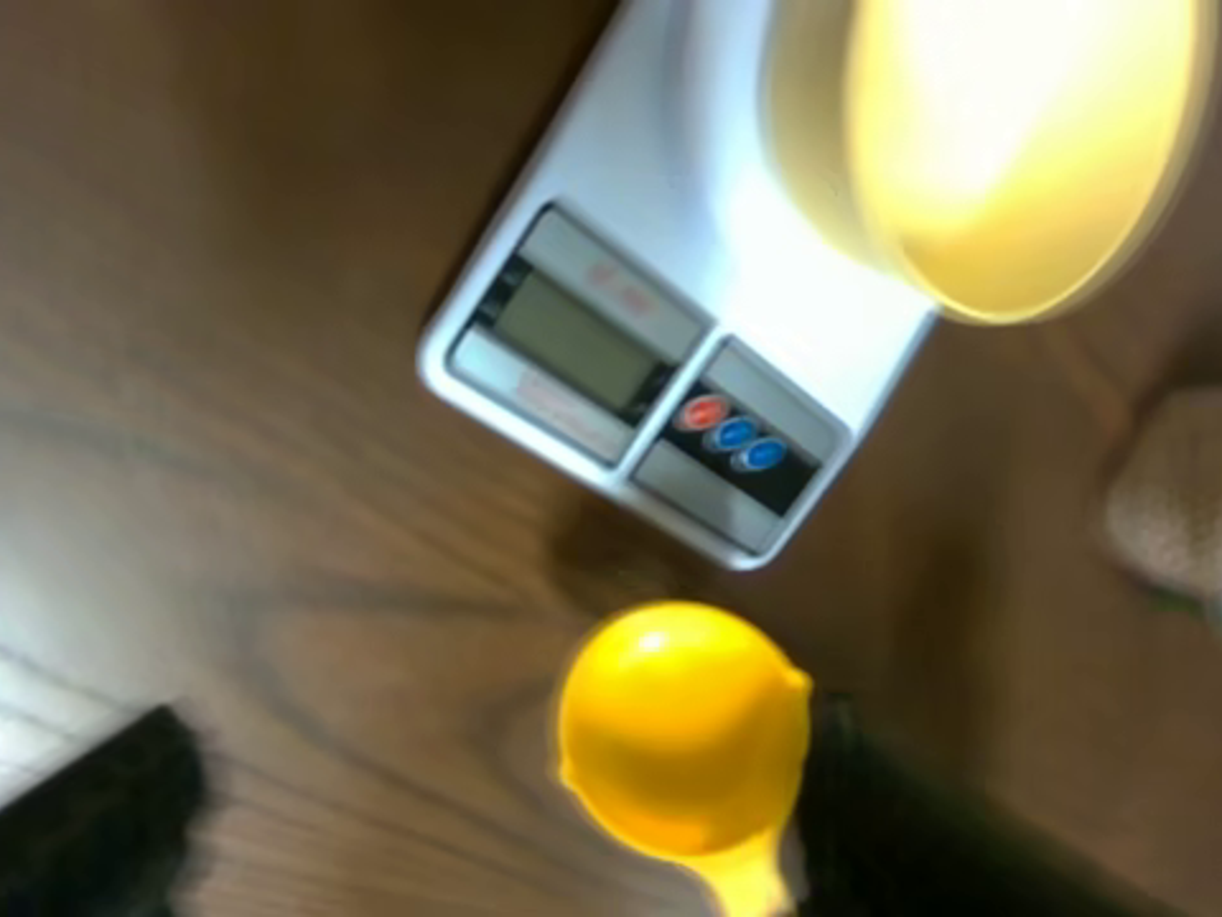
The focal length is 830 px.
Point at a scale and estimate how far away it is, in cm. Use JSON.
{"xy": [663, 340], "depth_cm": 25.2}
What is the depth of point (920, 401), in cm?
32.9
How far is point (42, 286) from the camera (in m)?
0.202
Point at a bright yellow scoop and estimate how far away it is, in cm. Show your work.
Location: (686, 691)
Opposite edges: (667, 859), (698, 604)
Span in the image = √((698 − 667)² + (859 − 604)²) = 257 px
Physical span ≈ 6.5 cm
Distance from the camera = focal length × physical span / span in the image = 830 × 6.5 / 257 = 21.0 cm
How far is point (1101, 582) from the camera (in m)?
0.409
